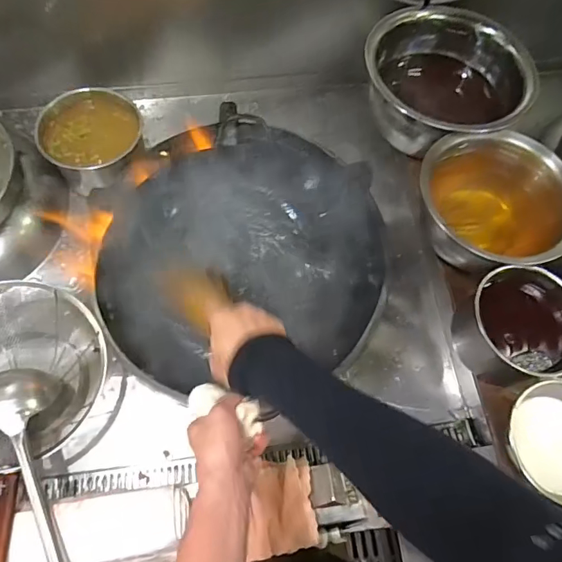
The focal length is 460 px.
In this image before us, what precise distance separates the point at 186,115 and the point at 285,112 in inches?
8.80

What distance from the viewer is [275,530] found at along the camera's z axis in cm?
62.9

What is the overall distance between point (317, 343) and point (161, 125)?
0.64 meters

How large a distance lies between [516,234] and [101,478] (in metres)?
0.82

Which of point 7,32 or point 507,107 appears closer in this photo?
point 507,107

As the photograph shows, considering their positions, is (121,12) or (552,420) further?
(121,12)

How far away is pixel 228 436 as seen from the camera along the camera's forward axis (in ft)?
1.65

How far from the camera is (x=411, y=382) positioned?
32.00 inches

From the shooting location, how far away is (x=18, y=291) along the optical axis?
2.845 ft

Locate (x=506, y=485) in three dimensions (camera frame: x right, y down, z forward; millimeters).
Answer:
(177, 161, 364)

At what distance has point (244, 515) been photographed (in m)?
0.47

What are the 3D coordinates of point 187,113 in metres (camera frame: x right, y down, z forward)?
(-0.210, -0.377, 1.040)

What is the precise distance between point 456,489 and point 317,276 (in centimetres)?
44.2

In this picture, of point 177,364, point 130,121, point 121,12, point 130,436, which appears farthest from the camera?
point 121,12

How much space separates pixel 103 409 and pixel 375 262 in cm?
50.9

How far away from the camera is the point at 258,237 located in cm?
81.0

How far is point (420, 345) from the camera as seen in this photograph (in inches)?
33.37

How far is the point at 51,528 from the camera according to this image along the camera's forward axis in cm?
61.7

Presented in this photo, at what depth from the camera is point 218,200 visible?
2.607 ft

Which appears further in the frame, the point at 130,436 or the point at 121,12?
the point at 121,12

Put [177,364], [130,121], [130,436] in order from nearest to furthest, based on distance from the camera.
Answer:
[177,364] < [130,436] < [130,121]

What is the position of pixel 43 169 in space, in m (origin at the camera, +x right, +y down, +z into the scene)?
(-0.460, -0.216, 0.895)

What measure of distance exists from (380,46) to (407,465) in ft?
2.48
